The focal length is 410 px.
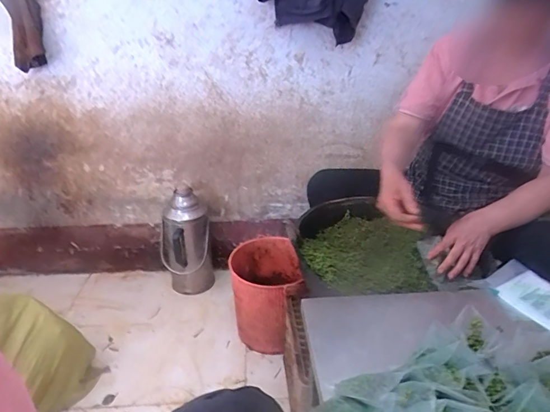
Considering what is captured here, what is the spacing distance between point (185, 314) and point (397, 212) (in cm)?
86.5

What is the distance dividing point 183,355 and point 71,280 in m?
0.65

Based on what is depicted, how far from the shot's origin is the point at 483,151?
3.656 feet

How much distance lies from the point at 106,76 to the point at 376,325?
3.816 feet

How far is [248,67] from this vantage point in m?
1.36

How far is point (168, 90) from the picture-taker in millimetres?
1379

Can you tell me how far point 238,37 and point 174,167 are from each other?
0.52 metres

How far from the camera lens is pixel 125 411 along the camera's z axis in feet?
3.47

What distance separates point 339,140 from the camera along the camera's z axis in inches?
60.17

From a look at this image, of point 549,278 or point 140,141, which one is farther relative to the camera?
point 140,141

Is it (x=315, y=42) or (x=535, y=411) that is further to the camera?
(x=315, y=42)

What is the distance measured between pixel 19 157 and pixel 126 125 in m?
0.41

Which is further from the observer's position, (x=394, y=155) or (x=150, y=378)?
(x=394, y=155)

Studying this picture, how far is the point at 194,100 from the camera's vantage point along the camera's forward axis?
139.7 centimetres

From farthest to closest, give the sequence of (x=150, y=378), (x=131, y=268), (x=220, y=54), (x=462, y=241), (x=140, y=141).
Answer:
(x=131, y=268), (x=140, y=141), (x=220, y=54), (x=150, y=378), (x=462, y=241)

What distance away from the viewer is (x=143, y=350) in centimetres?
126.9

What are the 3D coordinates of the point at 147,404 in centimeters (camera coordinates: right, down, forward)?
(-34.6, 53.6, 109.6)

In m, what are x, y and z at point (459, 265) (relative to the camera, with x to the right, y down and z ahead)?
(0.419, 0.134, 0.922)

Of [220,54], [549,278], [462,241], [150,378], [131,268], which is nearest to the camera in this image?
[549,278]

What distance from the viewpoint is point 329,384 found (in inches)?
23.23

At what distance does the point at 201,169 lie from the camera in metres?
1.52

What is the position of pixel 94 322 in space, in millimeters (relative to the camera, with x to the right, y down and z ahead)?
(-614, 395, 1380)

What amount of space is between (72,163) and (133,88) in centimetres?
36.1
